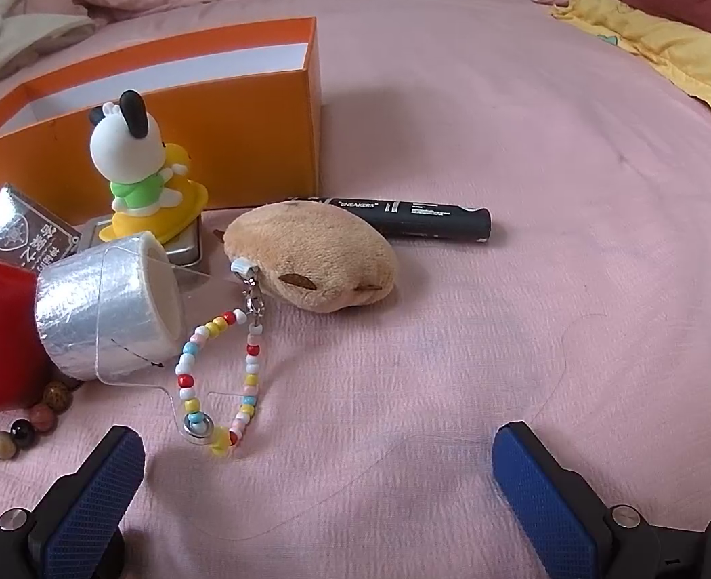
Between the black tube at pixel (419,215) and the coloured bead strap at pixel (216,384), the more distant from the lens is the black tube.
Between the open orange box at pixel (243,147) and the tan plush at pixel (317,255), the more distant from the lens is the open orange box.
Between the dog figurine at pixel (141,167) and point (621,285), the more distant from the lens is point (621,285).
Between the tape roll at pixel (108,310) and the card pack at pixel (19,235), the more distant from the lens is the card pack.
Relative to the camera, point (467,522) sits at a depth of 9 centimetres.
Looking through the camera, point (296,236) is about 13 centimetres away.
